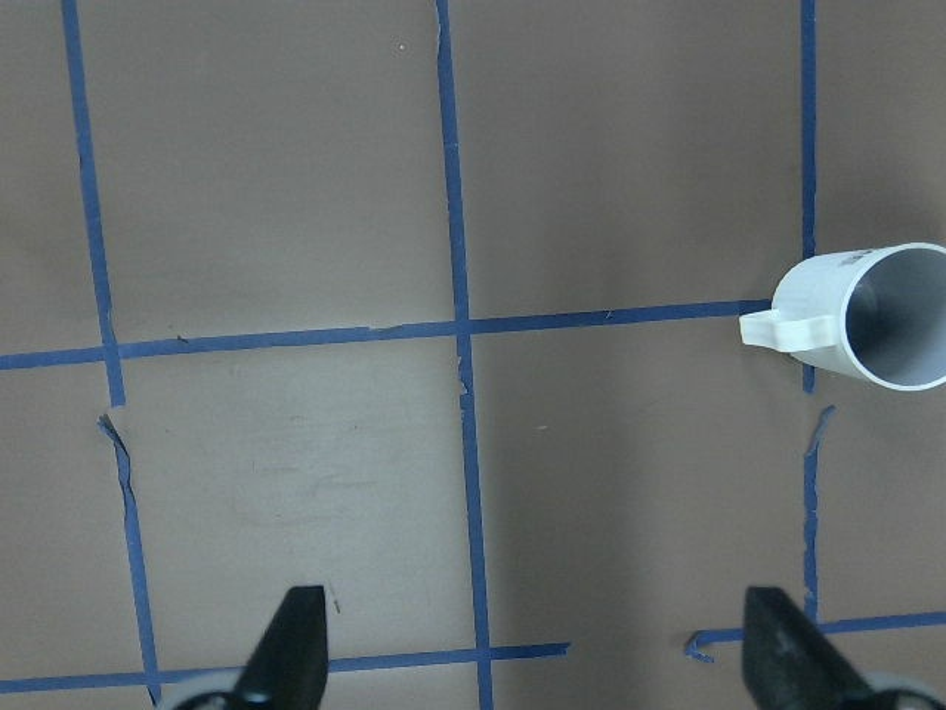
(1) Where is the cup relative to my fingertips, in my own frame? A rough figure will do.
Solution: 26 centimetres right, 3 centimetres up and 31 centimetres forward in the hand's frame.
